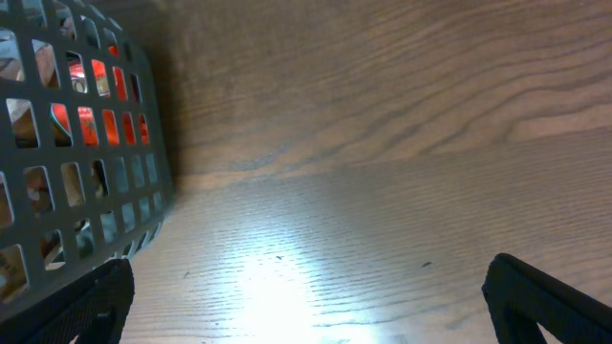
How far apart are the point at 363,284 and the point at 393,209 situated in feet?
0.27

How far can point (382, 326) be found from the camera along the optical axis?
32.0 centimetres

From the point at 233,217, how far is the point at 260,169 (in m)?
0.06

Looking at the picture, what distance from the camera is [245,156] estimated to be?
1.042 feet

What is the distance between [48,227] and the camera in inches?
6.38

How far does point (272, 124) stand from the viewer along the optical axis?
310mm

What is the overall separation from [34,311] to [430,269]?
31.2cm

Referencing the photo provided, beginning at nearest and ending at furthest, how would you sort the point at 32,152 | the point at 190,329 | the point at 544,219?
the point at 32,152
the point at 544,219
the point at 190,329

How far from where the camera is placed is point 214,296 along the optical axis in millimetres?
342

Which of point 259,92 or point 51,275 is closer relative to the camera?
point 51,275

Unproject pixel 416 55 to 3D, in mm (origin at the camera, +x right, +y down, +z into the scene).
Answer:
(104, -105, 284)

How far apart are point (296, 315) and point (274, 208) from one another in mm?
119

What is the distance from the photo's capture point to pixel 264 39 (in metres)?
0.30

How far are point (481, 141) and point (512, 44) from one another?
0.09 meters

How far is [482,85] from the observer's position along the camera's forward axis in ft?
0.92

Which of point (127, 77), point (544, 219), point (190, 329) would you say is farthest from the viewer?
point (190, 329)

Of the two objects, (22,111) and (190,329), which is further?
(190,329)

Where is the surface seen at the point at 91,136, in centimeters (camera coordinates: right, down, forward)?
(-14.9, -2.4, 21.6)

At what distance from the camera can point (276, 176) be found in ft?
1.04

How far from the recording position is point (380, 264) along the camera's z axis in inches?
12.31

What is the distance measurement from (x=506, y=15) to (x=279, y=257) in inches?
12.22

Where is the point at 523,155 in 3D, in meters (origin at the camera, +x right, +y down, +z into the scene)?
(0.202, -0.014, 0.282)

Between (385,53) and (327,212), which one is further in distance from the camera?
(327,212)
